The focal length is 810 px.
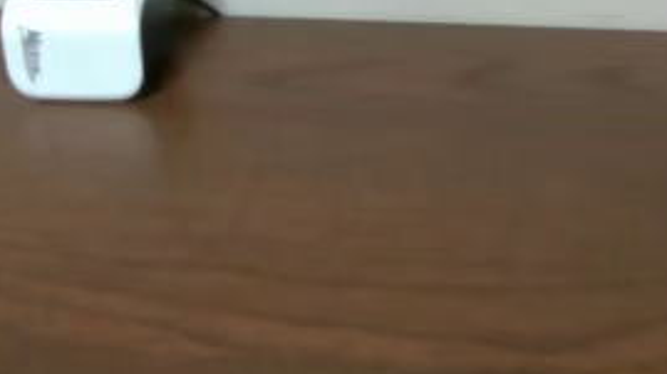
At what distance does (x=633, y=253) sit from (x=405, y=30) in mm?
281

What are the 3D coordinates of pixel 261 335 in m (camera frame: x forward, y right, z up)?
(0.339, -0.029, -0.061)

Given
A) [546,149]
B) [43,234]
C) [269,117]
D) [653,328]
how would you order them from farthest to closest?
[269,117] > [546,149] > [43,234] > [653,328]

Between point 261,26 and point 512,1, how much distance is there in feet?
0.617

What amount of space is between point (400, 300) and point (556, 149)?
0.152 metres

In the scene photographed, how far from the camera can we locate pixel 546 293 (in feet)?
1.151

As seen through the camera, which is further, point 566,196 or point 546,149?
point 546,149

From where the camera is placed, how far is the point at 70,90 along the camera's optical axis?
1.673 feet

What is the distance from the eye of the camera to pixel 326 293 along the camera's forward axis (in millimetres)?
358

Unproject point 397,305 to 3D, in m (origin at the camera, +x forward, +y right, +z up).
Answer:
(0.348, 0.028, -0.051)

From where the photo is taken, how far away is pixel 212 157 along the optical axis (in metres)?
0.456

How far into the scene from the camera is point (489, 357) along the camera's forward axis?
0.321m

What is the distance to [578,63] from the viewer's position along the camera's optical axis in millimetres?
538

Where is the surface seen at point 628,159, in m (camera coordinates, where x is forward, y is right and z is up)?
(0.435, 0.163, 0.015)

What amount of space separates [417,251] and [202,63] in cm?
25.1

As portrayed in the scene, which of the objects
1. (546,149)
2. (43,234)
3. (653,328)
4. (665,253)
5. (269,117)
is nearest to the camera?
(653,328)

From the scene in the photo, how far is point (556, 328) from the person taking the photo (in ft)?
1.089

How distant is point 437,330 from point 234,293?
91mm

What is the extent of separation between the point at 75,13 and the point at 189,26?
0.446 ft

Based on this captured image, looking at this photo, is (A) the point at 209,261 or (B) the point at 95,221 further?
(B) the point at 95,221

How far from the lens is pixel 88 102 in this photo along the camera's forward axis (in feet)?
1.692

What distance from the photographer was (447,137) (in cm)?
46.3

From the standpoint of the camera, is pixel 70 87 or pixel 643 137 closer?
pixel 643 137
